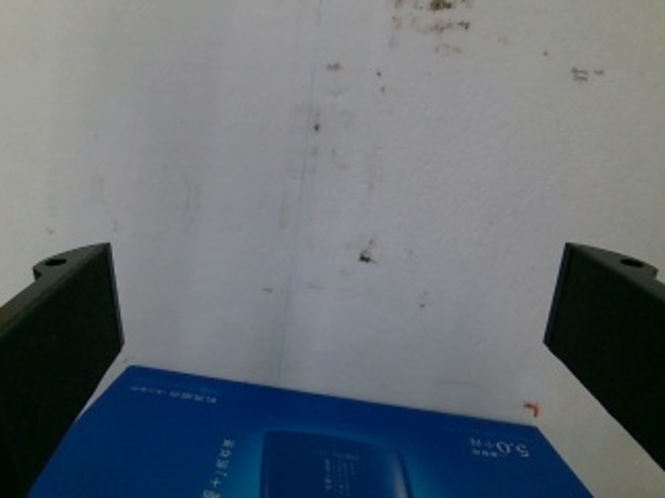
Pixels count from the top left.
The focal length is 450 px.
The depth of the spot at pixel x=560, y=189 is 10.0 inches.
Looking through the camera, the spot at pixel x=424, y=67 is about 9.4 inches away.
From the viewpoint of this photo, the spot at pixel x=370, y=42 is 9.2 inches away.
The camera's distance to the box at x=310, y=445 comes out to 8.5 inches.
